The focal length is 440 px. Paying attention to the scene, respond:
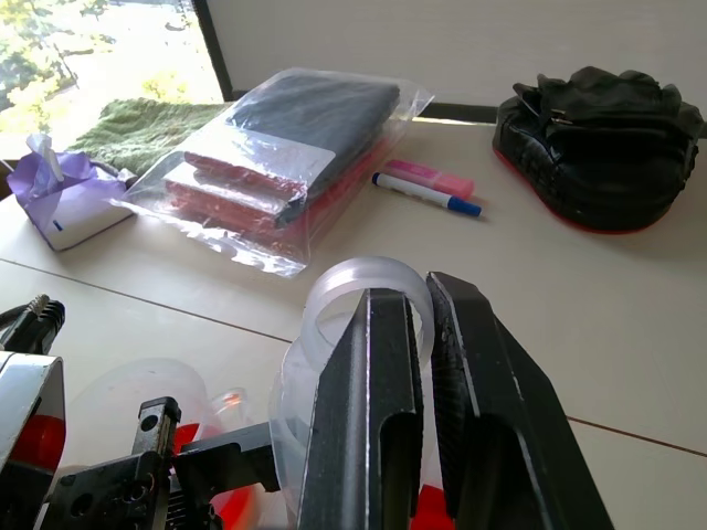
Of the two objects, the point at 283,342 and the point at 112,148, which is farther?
the point at 112,148

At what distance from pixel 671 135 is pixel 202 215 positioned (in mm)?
426

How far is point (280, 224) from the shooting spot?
1.306 ft

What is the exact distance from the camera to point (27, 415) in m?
0.087

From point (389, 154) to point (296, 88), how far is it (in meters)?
0.140

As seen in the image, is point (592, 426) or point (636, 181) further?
point (636, 181)

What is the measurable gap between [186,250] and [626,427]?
0.390 meters

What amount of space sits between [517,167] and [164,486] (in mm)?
413

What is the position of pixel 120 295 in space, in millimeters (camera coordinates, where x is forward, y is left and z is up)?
(398, 207, -28)

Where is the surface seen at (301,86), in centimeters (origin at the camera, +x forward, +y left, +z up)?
(53.4, 5.6, 22.0)

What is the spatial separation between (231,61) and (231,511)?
2.906ft

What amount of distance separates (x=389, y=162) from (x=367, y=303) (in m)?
0.430

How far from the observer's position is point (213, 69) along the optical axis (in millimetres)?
959

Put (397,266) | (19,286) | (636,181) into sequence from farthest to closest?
(19,286) → (636,181) → (397,266)

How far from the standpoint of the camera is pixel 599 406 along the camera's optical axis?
26.9 centimetres

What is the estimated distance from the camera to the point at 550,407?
6.2 centimetres

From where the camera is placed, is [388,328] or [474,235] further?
[474,235]

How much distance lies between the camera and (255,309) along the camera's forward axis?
0.365 meters

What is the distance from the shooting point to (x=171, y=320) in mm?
365

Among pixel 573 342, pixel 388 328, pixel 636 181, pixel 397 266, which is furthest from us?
pixel 636 181

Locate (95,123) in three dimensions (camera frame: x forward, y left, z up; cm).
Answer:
(63.3, 36.8, 20.9)

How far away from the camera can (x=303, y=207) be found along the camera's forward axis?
39.9 centimetres

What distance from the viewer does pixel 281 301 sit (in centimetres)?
36.8
